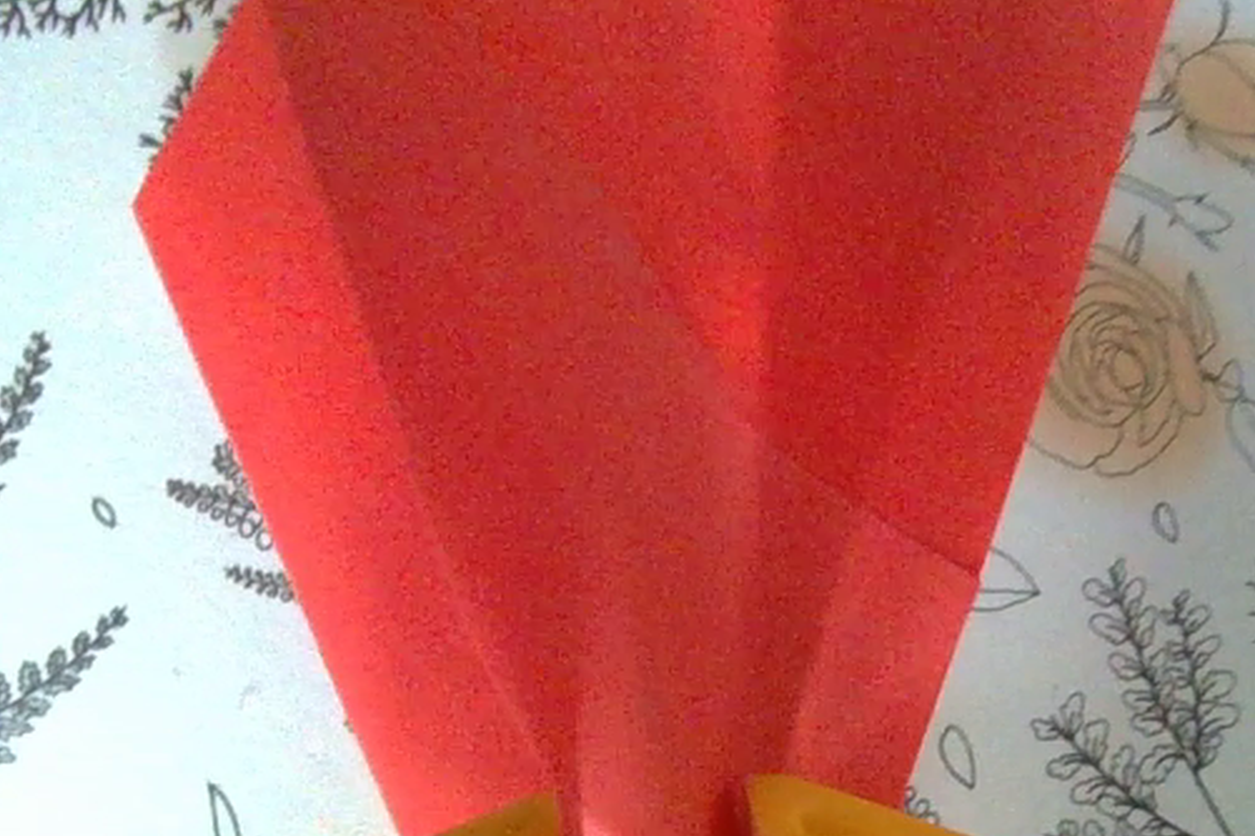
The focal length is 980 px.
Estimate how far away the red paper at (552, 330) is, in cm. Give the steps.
True span ≈ 9.7 cm
Edges: (145, 194), (1004, 482)
Span in pixels = √((1004 − 145)² + (482 − 194)²) = 906 px
Depth = focal length × true span / span in pixels = 980 × 9.7 / 906 = 10.5 cm
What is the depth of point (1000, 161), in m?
0.112
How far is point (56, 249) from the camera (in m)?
0.097
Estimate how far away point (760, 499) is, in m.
0.103
